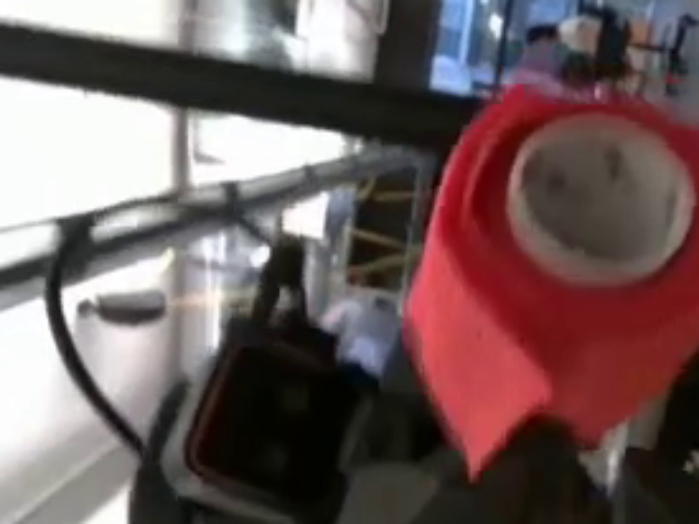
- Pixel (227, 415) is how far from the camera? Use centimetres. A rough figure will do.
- Approximately 24 centimeters.
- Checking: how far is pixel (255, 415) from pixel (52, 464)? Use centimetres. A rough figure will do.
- It's about 393 centimeters.
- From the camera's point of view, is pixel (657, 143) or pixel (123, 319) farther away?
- Pixel (123, 319).
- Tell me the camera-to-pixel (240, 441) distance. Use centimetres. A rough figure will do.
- It's roughly 24 centimeters from the lens.
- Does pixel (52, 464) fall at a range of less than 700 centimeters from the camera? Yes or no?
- yes
